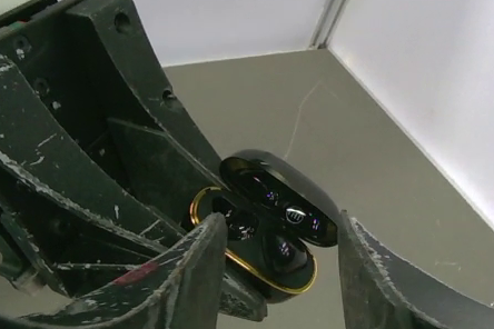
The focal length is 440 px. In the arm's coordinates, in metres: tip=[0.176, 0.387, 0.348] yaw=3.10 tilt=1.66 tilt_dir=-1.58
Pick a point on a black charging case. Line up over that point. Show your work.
Black charging case: pixel (282, 208)
Going straight down, the gripper lands at: (268, 247)
Gap right in the image ≈ 0.002 m
Gap up in the image ≈ 0.013 m
Image right, in the arm's axes = (cos(yaw), sin(yaw)) = (cos(3.10), sin(3.10)) = (-0.999, 0.042)
Image up, in the arm's axes = (-sin(yaw), cos(yaw)) = (-0.042, -0.999)
Move = gap right · image right + gap up · image up = 0.002 · (-0.999, 0.042) + 0.013 · (-0.042, -0.999) = (-0.003, -0.013) m
Goal = tip + move = (0.176, 0.387) + (-0.003, -0.013) = (0.173, 0.374) m
Distance to move = √((-0.003)² + (-0.013)²) = 0.013 m
Lined up to begin with (within 0.02 m)? 0.013 < 0.02, so yes
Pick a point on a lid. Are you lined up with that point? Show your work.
Lid: pixel (254, 172)
Going straight down, the gripper lands at: (268, 247)
Gap right in the image ≈ -0.012 m
Gap up in the image ≈ 0.020 m
Image right, in the arm's axes = (cos(yaw), sin(yaw)) = (cos(3.10), sin(3.10)) = (-0.999, 0.042)
Image up, in the arm's axes = (-sin(yaw), cos(yaw)) = (-0.042, -0.999)
Move = gap right · image right + gap up · image up = -0.012 · (-0.999, 0.042) + 0.020 · (-0.042, -0.999) = (0.011, -0.020) m
Goal = tip + move = (0.176, 0.387) + (0.011, -0.020) = (0.187, 0.367) m
Distance to move = √(0.011² + (-0.020)²) = 0.023 m
Lined up (within 0.02 m)? 0.023 ≥ 0.02, so no
